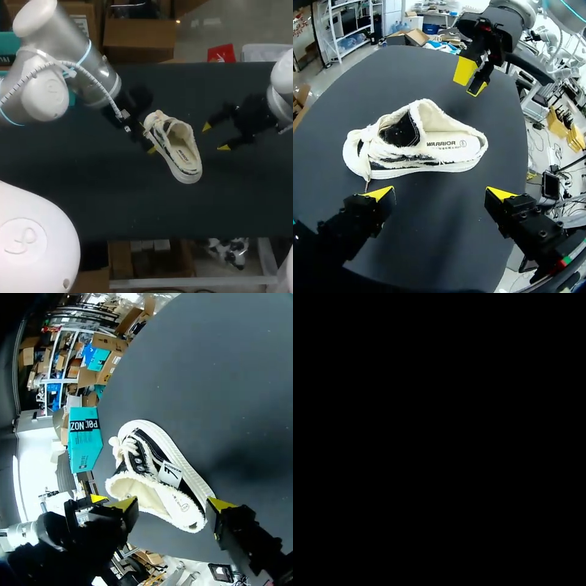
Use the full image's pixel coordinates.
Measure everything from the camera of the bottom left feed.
measured distance the shoebox at pixel (86, 439) to the shoe at pixel (155, 475) (m): 0.436
closest to lens, point (240, 478) or the shoebox at pixel (86, 439): point (240, 478)
camera-to-shoe at pixel (155, 475) distance (m): 0.171
farther from viewpoint point (135, 418) vs point (216, 344): point (135, 418)
distance from camera to point (129, 467) (m): 0.171
spatial distance point (129, 467) to point (240, 478) (m): 0.157
distance camera to point (241, 423) (m): 0.137
point (229, 446) observed depth (m): 0.152
